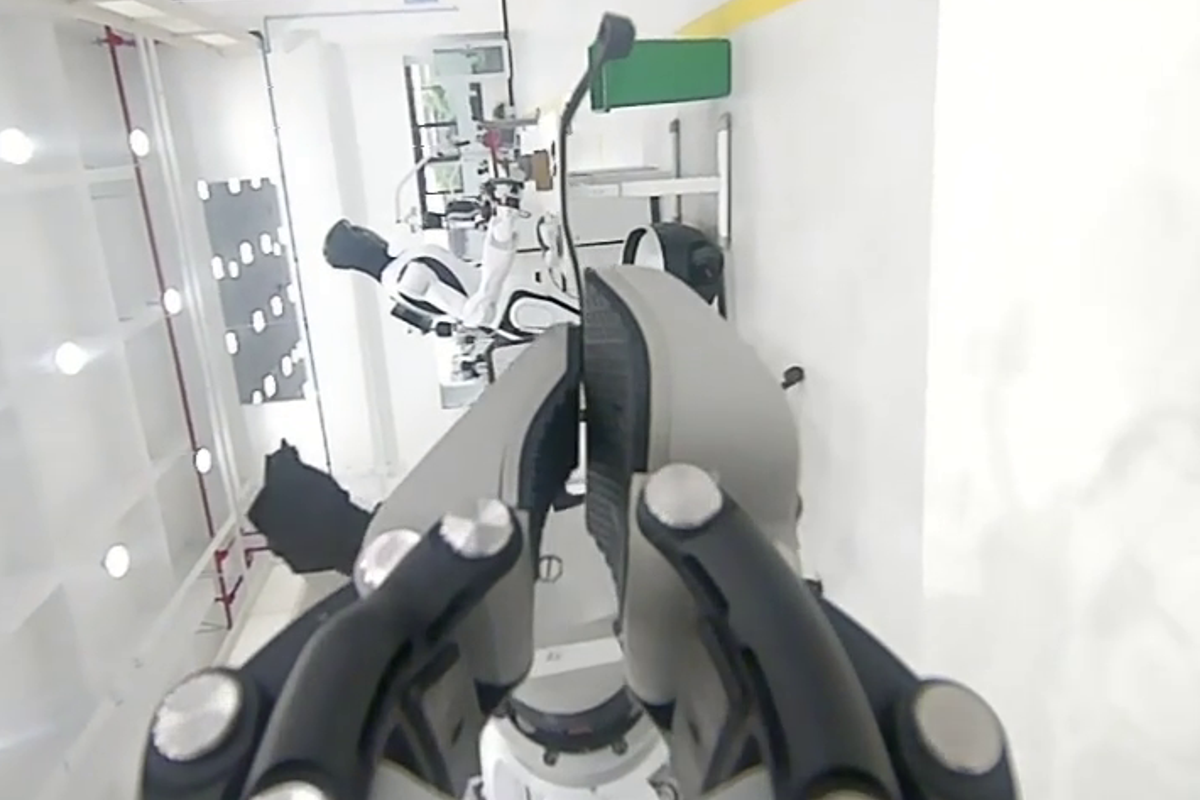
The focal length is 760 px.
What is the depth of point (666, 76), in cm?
250.4
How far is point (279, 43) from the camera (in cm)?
708.6
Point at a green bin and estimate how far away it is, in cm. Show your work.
Pixel: (666, 73)
Edge pixels: (596, 78), (729, 65)
Apparent span = sqrt((729 - 596)**2 + (78 - 65)**2) = 134 px
True span ~ 45.2 cm
Distance from the camera = focal length * true span / apparent span = 760 * 45.2 / 134 = 256.4 cm
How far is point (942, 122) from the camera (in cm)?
38.1
